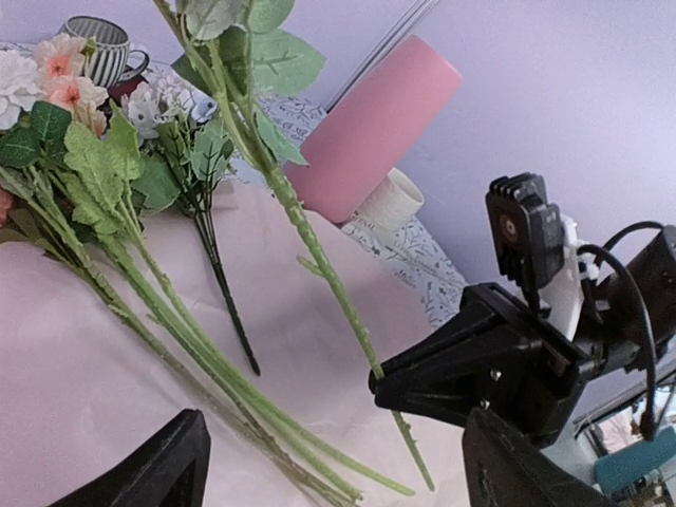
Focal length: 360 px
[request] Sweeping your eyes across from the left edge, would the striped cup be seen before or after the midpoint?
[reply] Before
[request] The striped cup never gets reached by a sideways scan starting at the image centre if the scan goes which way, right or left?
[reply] Right
